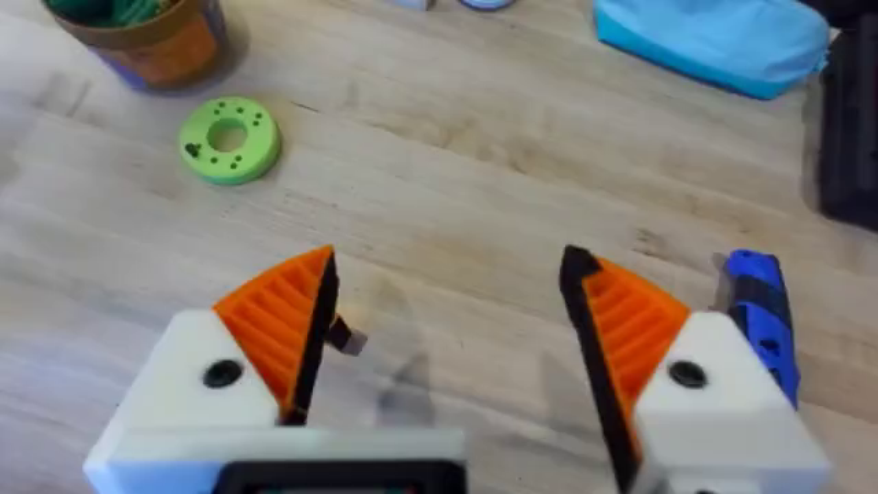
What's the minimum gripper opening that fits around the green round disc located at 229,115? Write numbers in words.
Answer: Eighty-seven millimetres.
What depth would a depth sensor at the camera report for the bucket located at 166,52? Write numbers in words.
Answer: Four hundred fifty-three millimetres.
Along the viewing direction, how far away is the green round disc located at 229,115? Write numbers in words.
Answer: Four hundred eighty-three millimetres.
